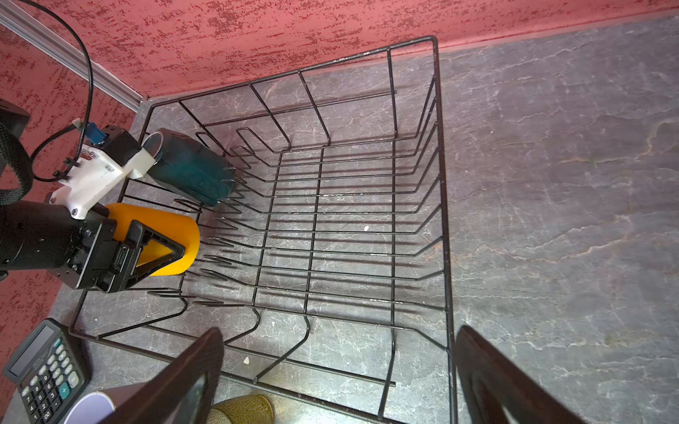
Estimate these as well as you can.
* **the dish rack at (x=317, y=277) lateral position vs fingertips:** 0.028 meters to the left
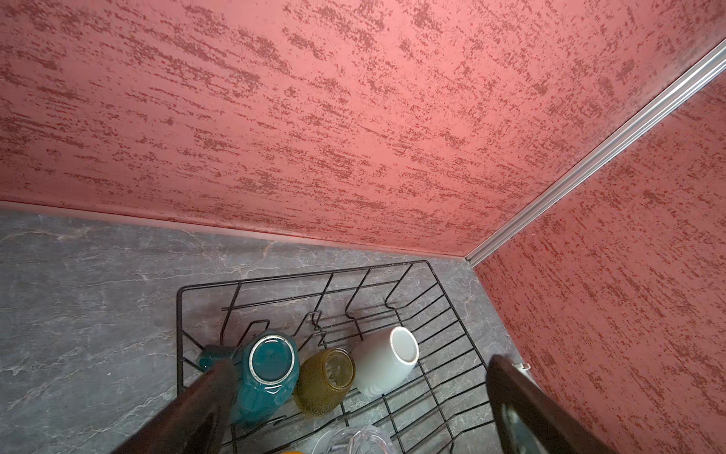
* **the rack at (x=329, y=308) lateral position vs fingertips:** 0.062 meters to the left
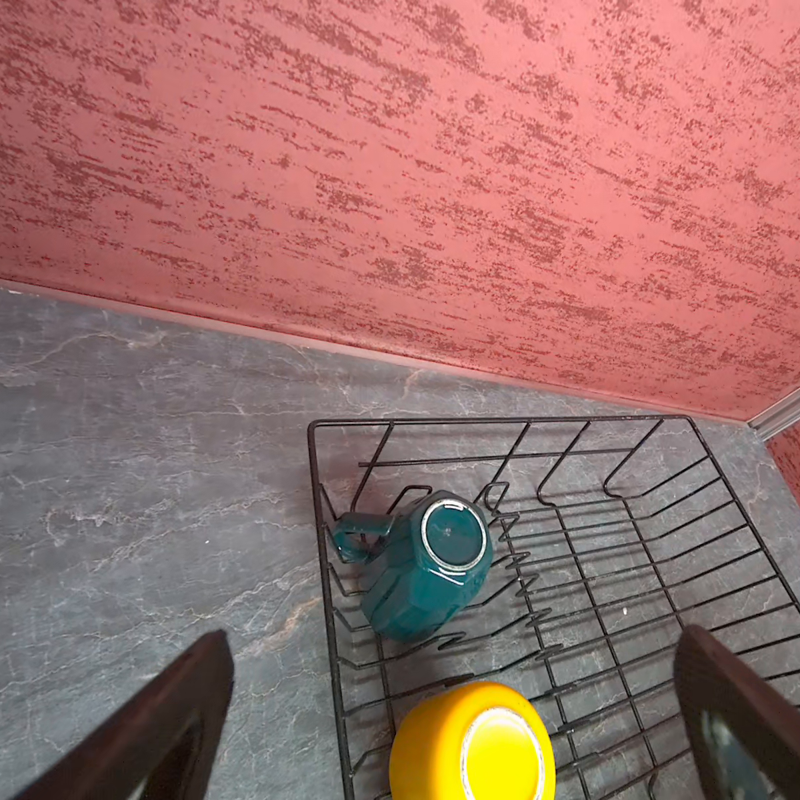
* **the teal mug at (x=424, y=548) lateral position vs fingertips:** 0.018 meters to the left
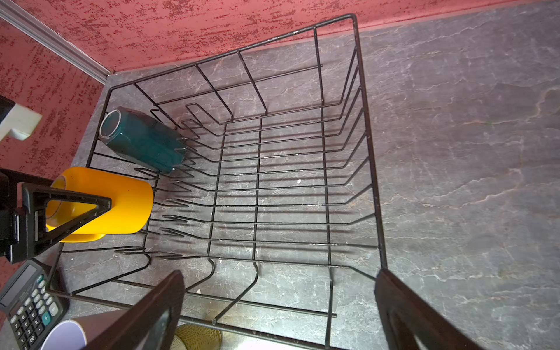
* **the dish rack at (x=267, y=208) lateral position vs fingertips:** 0.018 meters to the left
